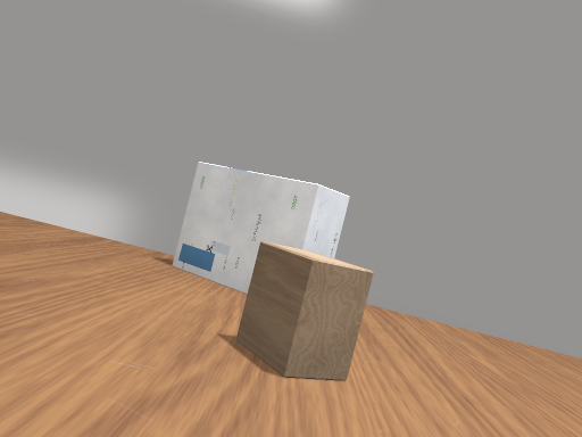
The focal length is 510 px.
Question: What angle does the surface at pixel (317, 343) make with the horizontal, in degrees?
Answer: 90

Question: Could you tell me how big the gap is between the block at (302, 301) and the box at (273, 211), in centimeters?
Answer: 16.2

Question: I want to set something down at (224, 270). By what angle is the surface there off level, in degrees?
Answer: 90

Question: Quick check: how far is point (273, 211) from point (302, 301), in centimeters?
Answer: 28.7

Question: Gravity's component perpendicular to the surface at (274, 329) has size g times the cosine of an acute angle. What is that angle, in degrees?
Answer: 90

